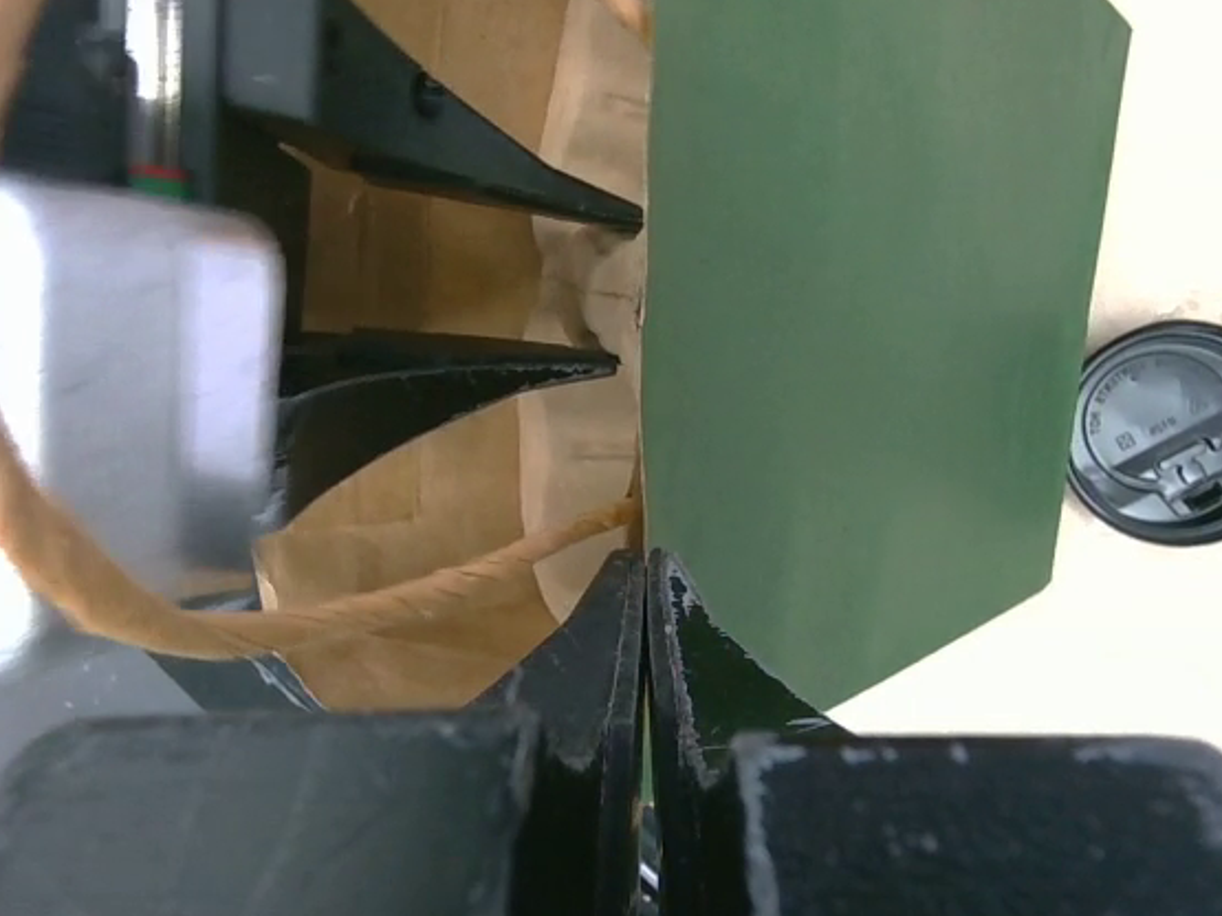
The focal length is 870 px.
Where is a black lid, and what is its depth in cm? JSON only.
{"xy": [1190, 417], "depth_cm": 36.6}
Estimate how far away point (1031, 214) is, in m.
0.26
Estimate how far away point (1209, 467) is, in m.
0.36
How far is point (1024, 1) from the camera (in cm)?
23.7
